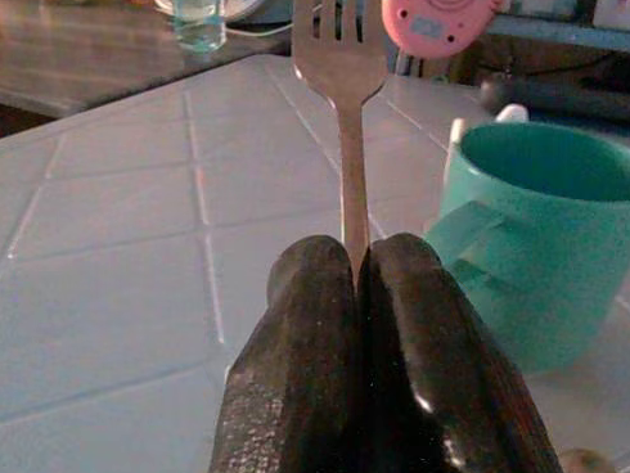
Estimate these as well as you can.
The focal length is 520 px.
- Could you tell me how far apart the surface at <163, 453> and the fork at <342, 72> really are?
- 5.5 inches.
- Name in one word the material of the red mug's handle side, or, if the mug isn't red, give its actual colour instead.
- Teal
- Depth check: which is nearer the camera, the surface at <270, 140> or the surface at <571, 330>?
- The surface at <571, 330>.
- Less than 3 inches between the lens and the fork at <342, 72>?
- No.
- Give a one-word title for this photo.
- Grasp
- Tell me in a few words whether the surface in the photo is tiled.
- Yes, it's tiled.
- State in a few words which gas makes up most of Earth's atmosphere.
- Nitrogen gas
